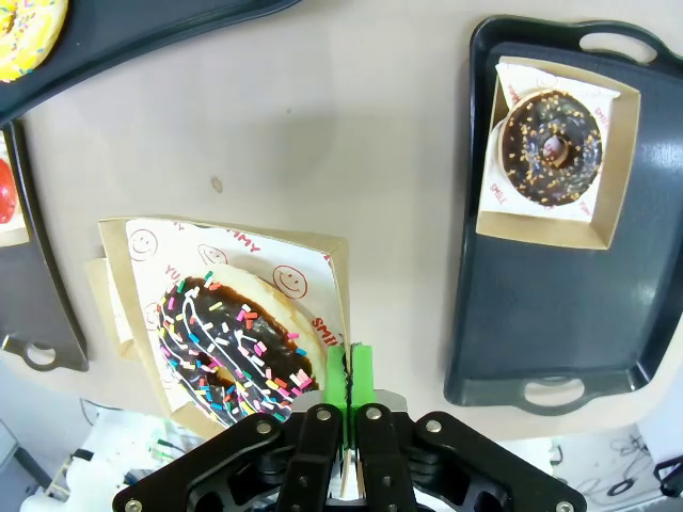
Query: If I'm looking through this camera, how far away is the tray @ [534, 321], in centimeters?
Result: 36.9
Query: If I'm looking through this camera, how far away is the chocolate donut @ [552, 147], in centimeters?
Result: 25.8
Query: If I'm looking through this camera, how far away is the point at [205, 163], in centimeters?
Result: 33.2
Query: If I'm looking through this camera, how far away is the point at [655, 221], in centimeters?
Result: 30.4
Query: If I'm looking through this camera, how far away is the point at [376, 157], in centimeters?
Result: 31.3
